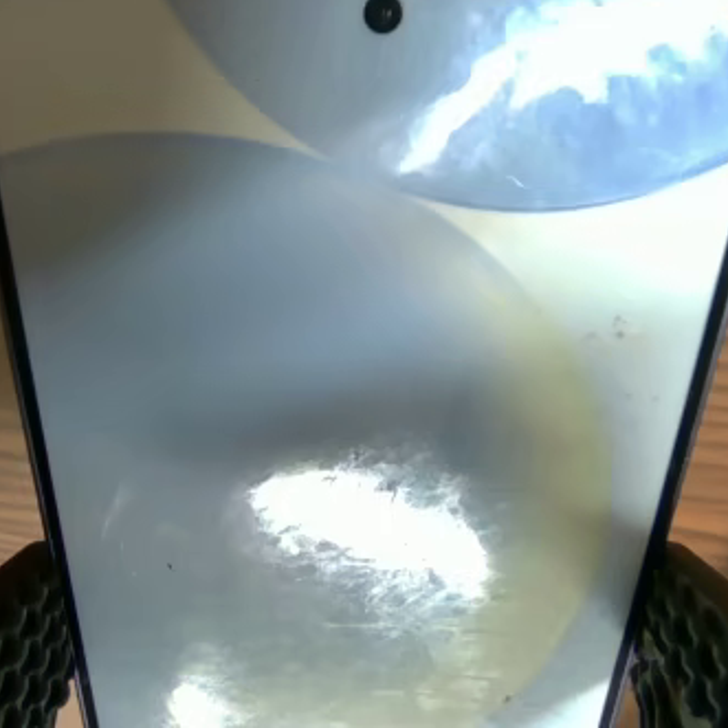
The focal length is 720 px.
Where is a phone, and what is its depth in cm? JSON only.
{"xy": [377, 166], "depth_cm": 6.7}
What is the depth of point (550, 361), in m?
0.075
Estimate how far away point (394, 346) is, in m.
0.074
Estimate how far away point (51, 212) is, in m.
0.069
